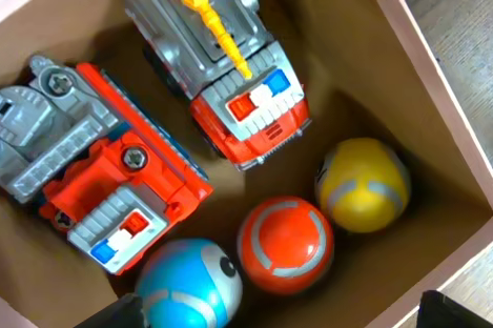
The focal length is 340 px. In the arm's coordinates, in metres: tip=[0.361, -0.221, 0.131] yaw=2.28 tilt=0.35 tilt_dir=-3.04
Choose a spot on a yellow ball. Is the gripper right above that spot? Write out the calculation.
Yellow ball: pixel (363, 179)
Going straight down, the gripper lands at: (248, 219)
Error right in the image: about 0.061 m
Error up in the image: about 0.024 m
Image right, in the arm's axes = (cos(yaw), sin(yaw)) = (cos(2.28), sin(2.28)) = (-0.651, 0.759)
Image up, in the arm's axes = (-sin(yaw), cos(yaw)) = (-0.759, -0.651)
Move = error right * image right + error up * image up = 0.061 * (-0.651, 0.759) + 0.024 * (-0.759, -0.651) = (-0.058, 0.031) m
Goal = tip + move = (0.361, -0.221) + (-0.058, 0.031) = (0.303, -0.190) m
Distance to move = sqrt((-0.058)^2 + 0.031^2) = 0.066 m
Lined up (within 0.02 m)? 0.066 >= 0.02, so no
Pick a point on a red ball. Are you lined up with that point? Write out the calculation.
Red ball: pixel (286, 237)
Going straight down, the gripper lands at: (248, 219)
Error right in the image: about 0.019 m
Error up in the image: about -0.007 m
Image right, in the arm's axes = (cos(yaw), sin(yaw)) = (cos(2.28), sin(2.28)) = (-0.651, 0.759)
Image up, in the arm's axes = (-sin(yaw), cos(yaw)) = (-0.759, -0.651)
Move = error right * image right + error up * image up = 0.019 * (-0.651, 0.759) + (-0.007) * (-0.759, -0.651) = (-0.007, 0.019) m
Goal = tip + move = (0.361, -0.221) + (-0.007, 0.019) = (0.354, -0.202) m
Distance to move = sqrt((-0.007)^2 + 0.019^2) = 0.02025 m
Lined up (within 0.02 m)? 0.02025 >= 0.02, so no
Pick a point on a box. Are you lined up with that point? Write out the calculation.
Box: pixel (382, 98)
Going straight down, the gripper lands at: (248, 219)
Error right in the image: about 0.070 m
Error up in the image: about 0.066 m
Image right, in the arm's axes = (cos(yaw), sin(yaw)) = (cos(2.28), sin(2.28)) = (-0.651, 0.759)
Image up, in the arm's axes = (-sin(yaw), cos(yaw)) = (-0.759, -0.651)
Move = error right * image right + error up * image up = 0.070 * (-0.651, 0.759) + 0.066 * (-0.759, -0.651) = (-0.096, 0.010) m
Goal = tip + move = (0.361, -0.221) + (-0.096, 0.010) = (0.265, -0.211) m
Distance to move = sqrt((-0.096)^2 + 0.010^2) = 0.097 m
Lined up (within 0.02 m)? 0.097 >= 0.02, so no
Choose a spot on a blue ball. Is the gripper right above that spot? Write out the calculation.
Blue ball: pixel (190, 285)
Going straight down, the gripper lands at: (248, 219)
Error right in the image: about -0.032 m
Error up in the image: about -0.028 m
Image right, in the arm's axes = (cos(yaw), sin(yaw)) = (cos(2.28), sin(2.28)) = (-0.651, 0.759)
Image up, in the arm's axes = (-sin(yaw), cos(yaw)) = (-0.759, -0.651)
Move = error right * image right + error up * image up = -0.032 * (-0.651, 0.759) + (-0.028) * (-0.759, -0.651) = (0.042, -0.006) m
Goal = tip + move = (0.361, -0.221) + (0.042, -0.006) = (0.403, -0.227) m
Distance to move = sqrt(0.042^2 + (-0.006)^2) = 0.042 m
Lined up (within 0.02 m)? 0.042 >= 0.02, so no
